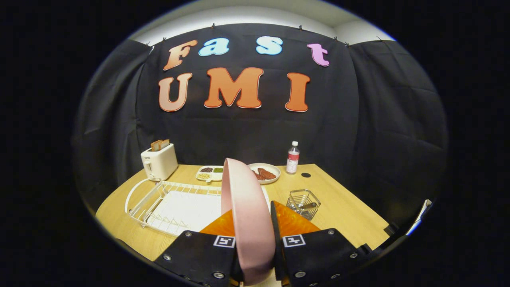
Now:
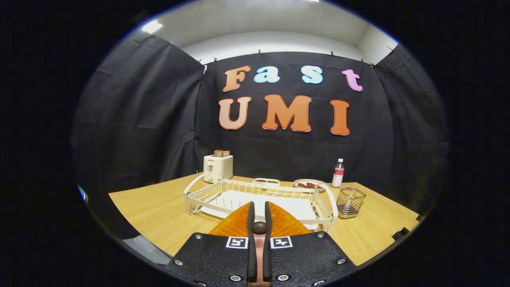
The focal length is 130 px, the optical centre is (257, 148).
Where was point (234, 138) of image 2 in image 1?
[177, 121]
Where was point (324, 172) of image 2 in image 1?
[277, 153]
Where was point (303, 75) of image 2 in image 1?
[258, 45]
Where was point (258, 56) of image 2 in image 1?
[211, 29]
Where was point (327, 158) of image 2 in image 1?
[281, 137]
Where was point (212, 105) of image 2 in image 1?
[153, 88]
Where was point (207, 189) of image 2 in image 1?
[144, 201]
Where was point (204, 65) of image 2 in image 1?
[152, 46]
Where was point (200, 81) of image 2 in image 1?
[143, 64]
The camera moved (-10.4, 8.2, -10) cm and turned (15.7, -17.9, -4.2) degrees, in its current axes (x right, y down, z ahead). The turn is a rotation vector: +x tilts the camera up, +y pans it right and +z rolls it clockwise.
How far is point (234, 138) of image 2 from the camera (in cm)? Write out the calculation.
In image 1: (177, 121)
Lens distortion: too large to triangulate
Estimated depth ≈ 101.6 cm
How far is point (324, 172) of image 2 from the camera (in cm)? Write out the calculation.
In image 1: (277, 153)
Lens distortion: too large to triangulate
Estimated depth ≈ 82.2 cm
